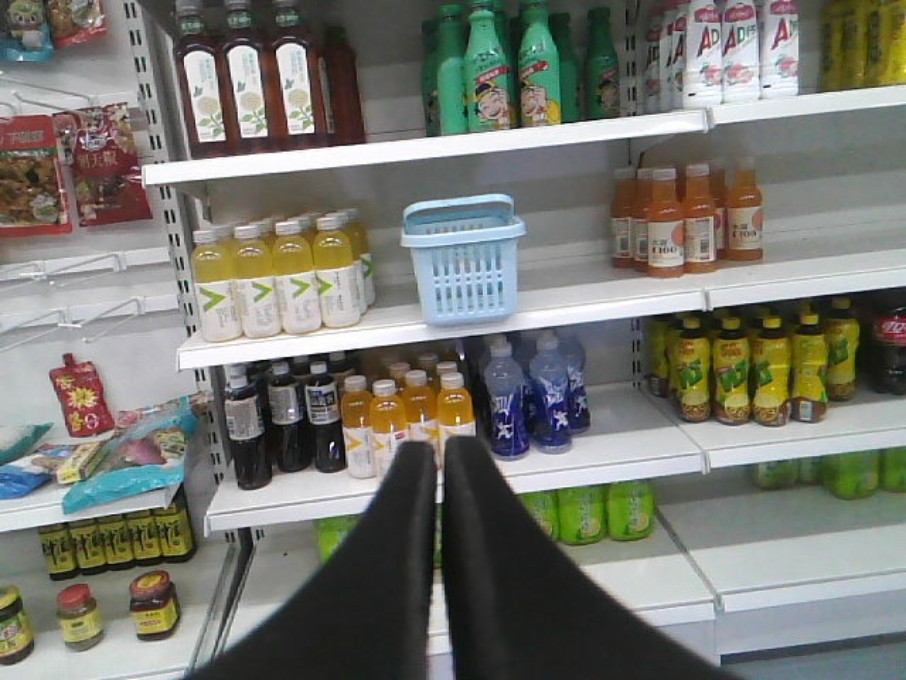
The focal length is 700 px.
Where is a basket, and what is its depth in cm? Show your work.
Location: (463, 261)
Edges: (413, 266), (517, 254)
Size in pixels = √((517 - 413)² + (266 - 254)²) = 105 px
Physical size ≈ 16.2 cm
Distance from the camera = focal length × physical size / size in pixels = 700 × 16.2 / 105 = 108.0 cm
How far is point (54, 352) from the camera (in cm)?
143.5
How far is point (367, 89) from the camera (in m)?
1.365
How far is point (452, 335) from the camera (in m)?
1.140
